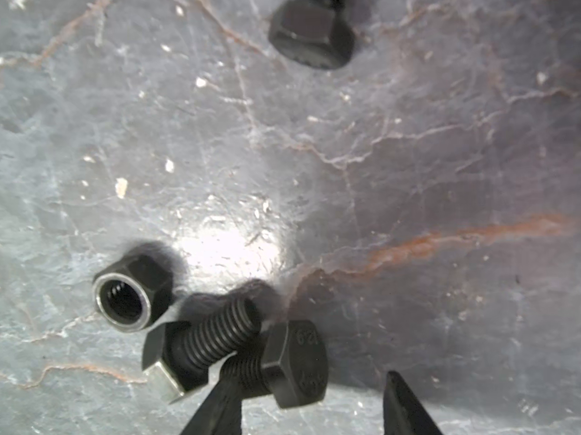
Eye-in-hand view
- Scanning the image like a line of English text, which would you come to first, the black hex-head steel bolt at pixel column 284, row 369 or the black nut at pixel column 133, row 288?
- The black nut
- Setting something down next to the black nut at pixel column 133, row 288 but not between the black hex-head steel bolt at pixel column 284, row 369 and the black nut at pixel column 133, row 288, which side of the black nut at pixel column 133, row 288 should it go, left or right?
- Left
